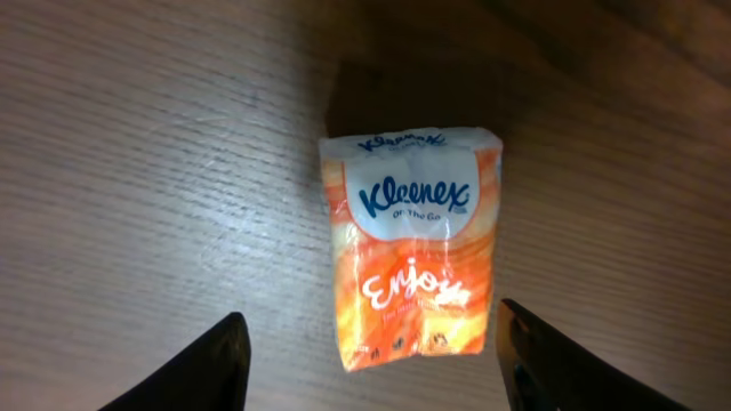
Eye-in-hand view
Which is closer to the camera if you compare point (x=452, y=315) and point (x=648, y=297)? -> Point (x=452, y=315)
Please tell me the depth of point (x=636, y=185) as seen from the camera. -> 13 centimetres
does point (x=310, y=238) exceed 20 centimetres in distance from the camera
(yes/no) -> No
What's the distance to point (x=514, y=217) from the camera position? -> 14 centimetres
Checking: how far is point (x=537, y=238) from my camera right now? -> 14 centimetres
